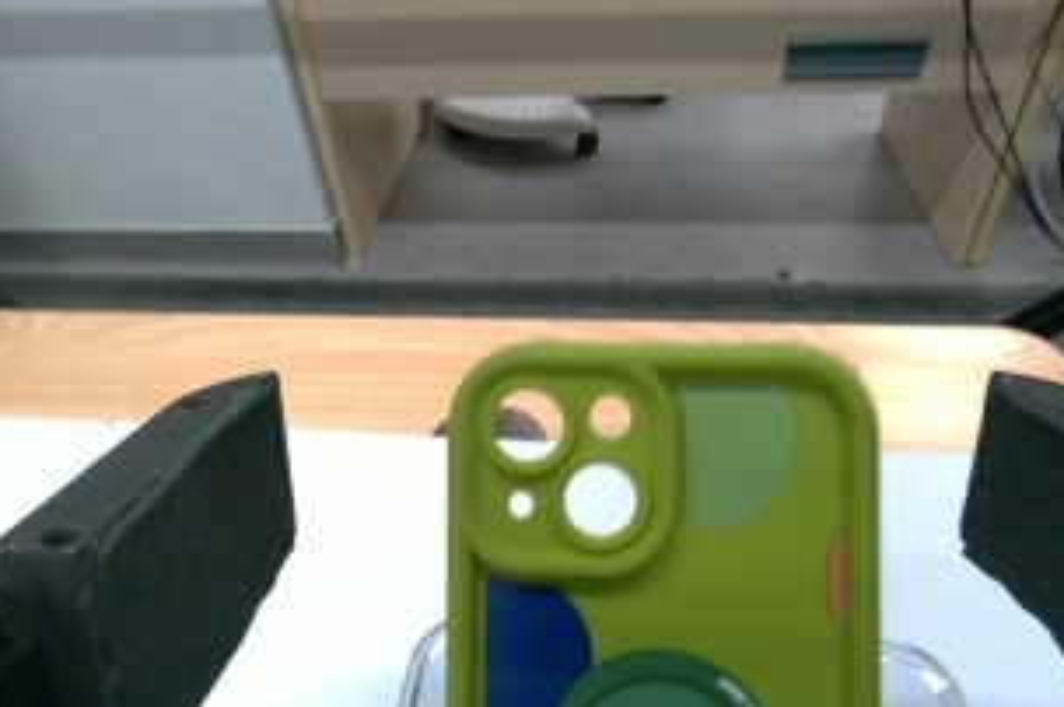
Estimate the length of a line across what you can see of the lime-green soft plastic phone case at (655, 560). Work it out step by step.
Physical size: about 7.6 cm
Endpoints: (449, 560), (876, 560)
Apparent size = 876 - 449 = 427 px
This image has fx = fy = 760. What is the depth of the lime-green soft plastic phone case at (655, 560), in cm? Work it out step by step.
Distance = focal length * physical size / apparent size = 760 * 7.6 / 427 = 13.5 cm
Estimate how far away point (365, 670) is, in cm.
22.0
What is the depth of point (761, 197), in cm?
163.7
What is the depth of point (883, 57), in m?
1.179
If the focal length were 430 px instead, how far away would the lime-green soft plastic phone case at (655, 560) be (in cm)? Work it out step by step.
Distance = focal length * physical size / apparent size = 430 * 7.6 / 427 = 7.7 cm
